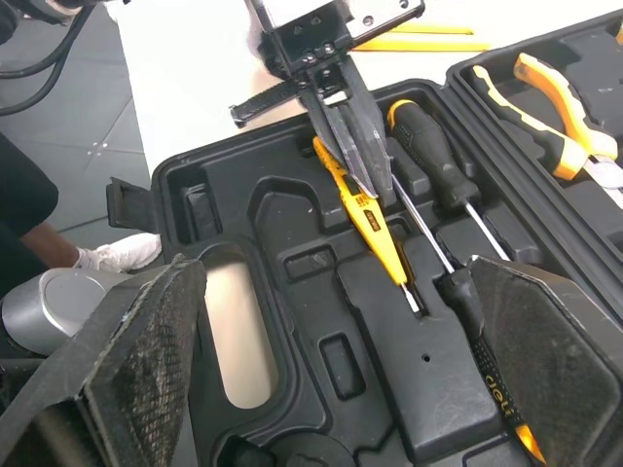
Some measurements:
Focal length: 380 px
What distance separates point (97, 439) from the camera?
approximately 53 mm
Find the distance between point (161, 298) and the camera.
approximately 72 mm
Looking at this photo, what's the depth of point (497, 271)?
approximately 90 mm
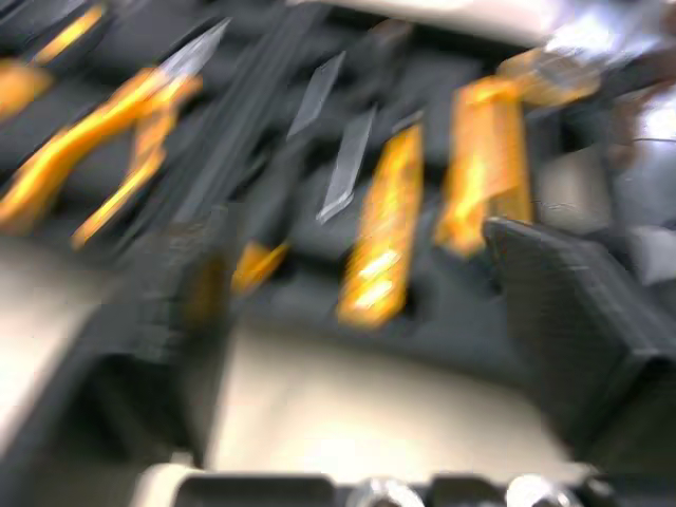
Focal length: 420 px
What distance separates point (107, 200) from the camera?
approximately 180 mm
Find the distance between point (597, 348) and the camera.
approximately 62 mm
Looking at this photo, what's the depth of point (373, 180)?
approximately 202 mm
